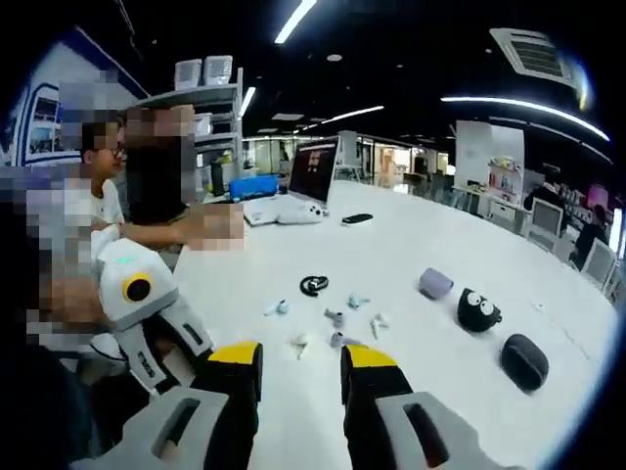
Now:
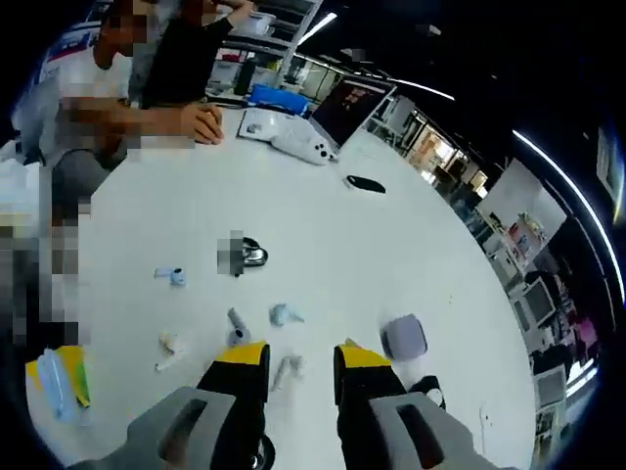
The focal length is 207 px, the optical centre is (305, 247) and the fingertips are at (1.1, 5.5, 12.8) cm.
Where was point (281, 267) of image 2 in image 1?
[338, 282]
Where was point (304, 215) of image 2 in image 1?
[332, 253]
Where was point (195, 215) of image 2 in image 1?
[266, 278]
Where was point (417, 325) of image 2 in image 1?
[437, 273]
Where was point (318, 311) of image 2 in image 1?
[374, 293]
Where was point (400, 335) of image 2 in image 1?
[430, 283]
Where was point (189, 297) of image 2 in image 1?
[294, 315]
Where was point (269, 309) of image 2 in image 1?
[346, 302]
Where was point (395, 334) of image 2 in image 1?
[427, 283]
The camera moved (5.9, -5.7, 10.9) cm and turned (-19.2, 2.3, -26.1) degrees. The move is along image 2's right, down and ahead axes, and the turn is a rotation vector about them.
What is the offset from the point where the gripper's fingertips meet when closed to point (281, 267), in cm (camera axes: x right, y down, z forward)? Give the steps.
In image 1: (338, 282)
Lens distortion: small
Corrected for the turn = (338, 282) rotated by (19.2, -2.3, 26.1) degrees = (327, 223)
Disparity in x = 327 − 281 = 46 px
Pixels from centre = 327 − 305 = 22 px
Depth = (focal length × move right − pixels from centre × move ahead) ÷ disparity = (207 × 5.9 − 22 × 10.9) ÷ 46 = (1221.3 − 239.8) ÷ 46 = 981.5 ÷ 46 = 21.3 cm
Right of the camera = (x − centre x) × depth ÷ focal length = (281 − 305) × 21.3 ÷ 207 = -2.5 cm
Down from the camera = (y − centre y) × depth ÷ focal length = (267 − 247) × 21.3 ÷ 207 = 2.1 cm
From the fingertips = (right, down, depth) − fingertips = (-2.5, 2.1, 21.3) − (1.1, 5.5, 12.8) = (-3.6, -3.4, 8.5) cm
Between the fingers? no
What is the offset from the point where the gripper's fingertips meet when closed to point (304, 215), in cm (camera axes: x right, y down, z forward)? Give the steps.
In image 1: (332, 253)
Lens distortion: small
Corrected for the turn = (332, 253) rotated by (19.2, -2.3, 26.1) degrees = (335, 194)
Disparity in x = 335 − 304 = 31 px
Pixels from centre = 335 − 305 = 30 px
Depth = (focal length × move right − pixels from centre × move ahead) ÷ disparity = (207 × 5.9 − 30 × 10.9) ÷ 31 = (1221.3 − 327) ÷ 31 = 894.3 ÷ 31 = 28.8 cm
Right of the camera = (x − centre x) × depth ÷ focal length = (304 − 305) × 28.8 ÷ 207 = -0.1 cm
Down from the camera = (y − centre y) × depth ÷ focal length = (215 − 247) × 28.8 ÷ 207 = -4.5 cm
From the fingertips = (right, down, depth) − fingertips = (-0.1, -4.5, 28.8) − (1.1, 5.5, 12.8) = (-1.2, -10.0, 16.0) cm
Between the fingers? no
